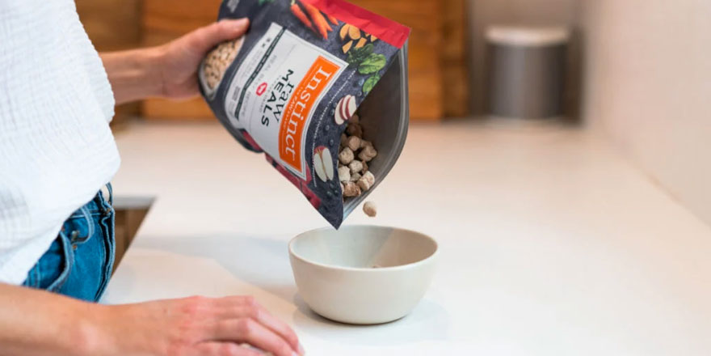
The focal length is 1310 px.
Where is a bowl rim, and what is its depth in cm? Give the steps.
Location: (364, 268)
Opposite edges: (288, 248), (439, 252)
Size in the image = √((439 − 288)² + (252 − 248)²) = 151 px
Actual size ≈ 14.6 cm
Depth = focal length × actual size ÷ size in the image = 1310 × 14.6 ÷ 151 = 126.7 cm
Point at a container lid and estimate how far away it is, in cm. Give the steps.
Location: (527, 36)
Opposite edges: (486, 35), (570, 36)
Size in the image = √((570 − 486)² + (36 − 35)²) = 84 px
Actual size ≈ 14.7 cm
Depth = focal length × actual size ÷ size in the image = 1310 × 14.7 ÷ 84 = 229.2 cm
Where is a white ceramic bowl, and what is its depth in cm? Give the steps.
Location: (362, 271)
Opposite edges: (294, 271), (433, 271)
Size in the image = 433 − 294 = 139 px
Actual size ≈ 13.5 cm
Depth = focal length × actual size ÷ size in the image = 1310 × 13.5 ÷ 139 = 127.2 cm
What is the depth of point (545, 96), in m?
2.343
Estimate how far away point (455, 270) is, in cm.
145.8
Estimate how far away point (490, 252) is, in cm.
152.2
